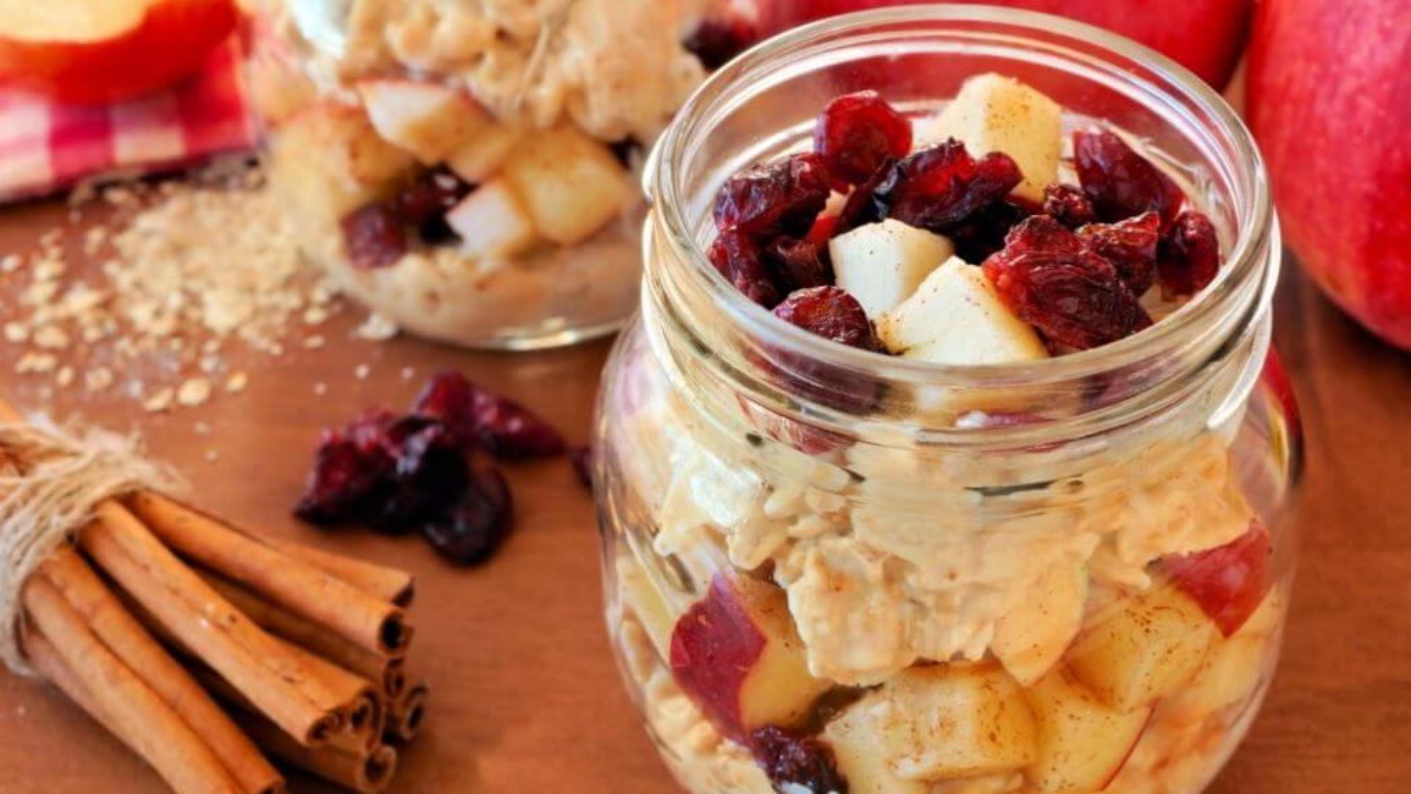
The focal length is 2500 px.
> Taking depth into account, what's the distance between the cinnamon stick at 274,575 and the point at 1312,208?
0.158 meters
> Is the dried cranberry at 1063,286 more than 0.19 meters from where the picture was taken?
yes
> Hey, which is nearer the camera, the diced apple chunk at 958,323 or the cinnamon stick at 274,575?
the diced apple chunk
